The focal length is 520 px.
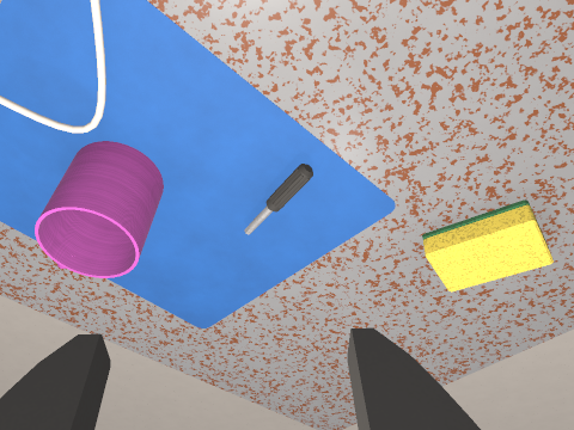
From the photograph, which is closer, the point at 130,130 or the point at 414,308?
the point at 130,130

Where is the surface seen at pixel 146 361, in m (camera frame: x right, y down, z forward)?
(-0.627, 0.652, 2.299)

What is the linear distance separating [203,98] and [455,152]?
216mm

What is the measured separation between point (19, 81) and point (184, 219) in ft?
0.639

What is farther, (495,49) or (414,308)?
(414,308)

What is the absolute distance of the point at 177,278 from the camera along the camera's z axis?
599mm

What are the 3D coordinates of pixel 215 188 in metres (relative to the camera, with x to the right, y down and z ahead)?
(-0.068, -0.026, 0.496)

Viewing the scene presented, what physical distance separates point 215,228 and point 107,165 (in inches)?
5.36

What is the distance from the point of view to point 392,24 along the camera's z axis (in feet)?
1.232

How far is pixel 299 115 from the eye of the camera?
433 millimetres

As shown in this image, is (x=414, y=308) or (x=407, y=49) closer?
(x=407, y=49)

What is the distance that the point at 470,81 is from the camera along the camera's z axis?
1.322 feet

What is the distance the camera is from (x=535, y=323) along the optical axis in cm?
60.7

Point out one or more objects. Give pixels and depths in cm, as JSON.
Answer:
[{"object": "screwdriver", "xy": [282, 195], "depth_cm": 47.5}, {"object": "sponge", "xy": [487, 246], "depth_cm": 48.4}, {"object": "mug", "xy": [110, 195], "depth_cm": 42.2}]

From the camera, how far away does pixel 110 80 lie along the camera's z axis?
16.59 inches

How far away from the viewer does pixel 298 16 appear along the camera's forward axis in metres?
0.375

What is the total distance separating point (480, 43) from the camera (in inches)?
15.03

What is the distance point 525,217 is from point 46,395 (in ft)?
1.462
